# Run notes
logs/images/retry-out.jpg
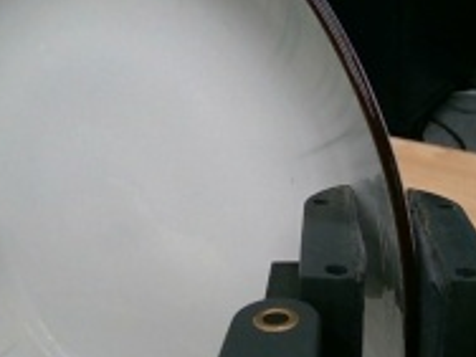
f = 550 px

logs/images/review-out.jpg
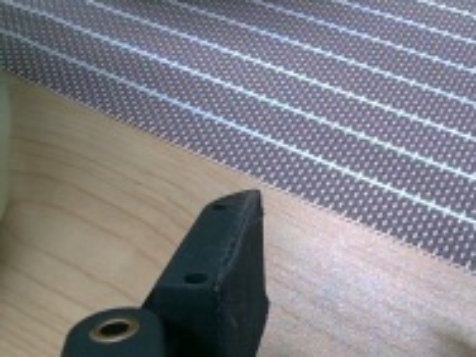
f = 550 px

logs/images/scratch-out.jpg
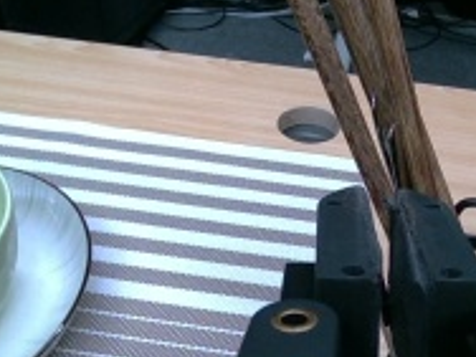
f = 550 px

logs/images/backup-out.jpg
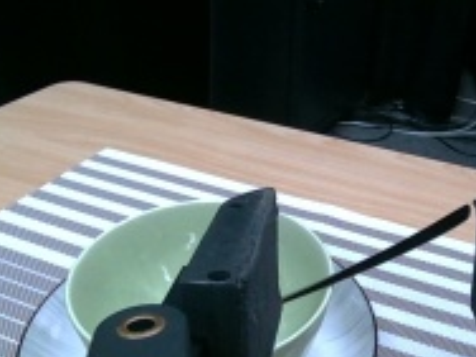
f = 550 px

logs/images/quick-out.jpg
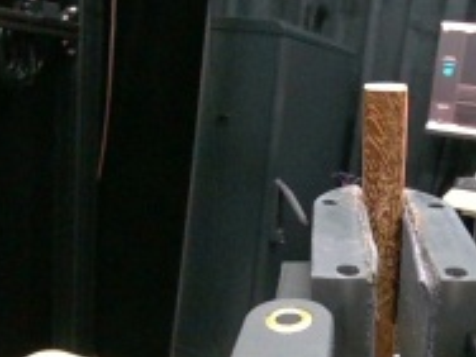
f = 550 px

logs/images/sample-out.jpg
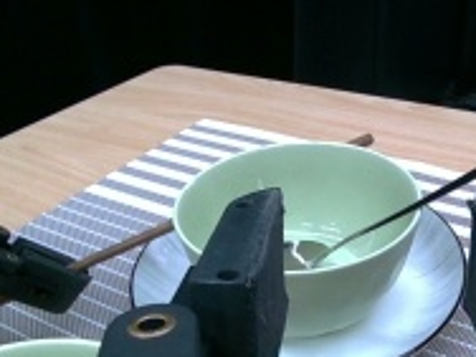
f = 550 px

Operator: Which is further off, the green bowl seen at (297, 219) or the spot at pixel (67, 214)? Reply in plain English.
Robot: That's the spot at pixel (67, 214).
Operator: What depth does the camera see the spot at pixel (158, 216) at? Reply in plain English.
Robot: 41.1 cm from the camera.
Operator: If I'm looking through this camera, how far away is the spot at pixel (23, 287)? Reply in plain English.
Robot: 27.3 cm, roughly.
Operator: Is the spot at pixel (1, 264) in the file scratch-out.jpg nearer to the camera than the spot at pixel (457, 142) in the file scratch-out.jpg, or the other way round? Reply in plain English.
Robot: The spot at pixel (1, 264) in the file scratch-out.jpg is nearer the lens.
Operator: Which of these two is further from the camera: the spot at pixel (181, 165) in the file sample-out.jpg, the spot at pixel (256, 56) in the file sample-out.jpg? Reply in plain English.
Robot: The spot at pixel (256, 56) in the file sample-out.jpg is more distant.
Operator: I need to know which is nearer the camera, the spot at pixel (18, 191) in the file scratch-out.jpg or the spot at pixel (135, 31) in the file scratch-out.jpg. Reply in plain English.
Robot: Going with the spot at pixel (18, 191) in the file scratch-out.jpg.
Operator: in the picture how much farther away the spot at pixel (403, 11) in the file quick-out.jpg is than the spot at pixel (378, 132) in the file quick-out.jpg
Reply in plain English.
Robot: Depth difference is 192.1 cm.
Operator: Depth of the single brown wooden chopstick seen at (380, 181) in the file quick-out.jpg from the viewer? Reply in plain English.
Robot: I'd say 9.5 cm.
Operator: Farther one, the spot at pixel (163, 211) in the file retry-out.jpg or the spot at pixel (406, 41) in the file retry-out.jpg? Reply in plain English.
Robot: The spot at pixel (406, 41) in the file retry-out.jpg is more distant.
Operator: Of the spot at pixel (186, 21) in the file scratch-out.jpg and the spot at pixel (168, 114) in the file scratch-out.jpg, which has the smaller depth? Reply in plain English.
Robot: The spot at pixel (168, 114) in the file scratch-out.jpg is nearer.
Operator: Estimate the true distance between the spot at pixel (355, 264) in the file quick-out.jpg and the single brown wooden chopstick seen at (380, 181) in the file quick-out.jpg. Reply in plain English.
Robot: roughly 2.2 cm
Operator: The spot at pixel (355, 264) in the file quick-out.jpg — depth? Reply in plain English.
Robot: That's 7.9 cm.
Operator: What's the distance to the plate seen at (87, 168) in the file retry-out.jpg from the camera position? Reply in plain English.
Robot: About 16.7 cm from the camera.
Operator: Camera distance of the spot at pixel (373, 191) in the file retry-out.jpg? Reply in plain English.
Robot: 9.4 cm, roughly.
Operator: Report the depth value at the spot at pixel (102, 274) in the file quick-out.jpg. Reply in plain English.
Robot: Around 162.9 cm.
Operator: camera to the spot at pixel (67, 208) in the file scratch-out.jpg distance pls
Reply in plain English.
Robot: Looks like 33.0 cm.
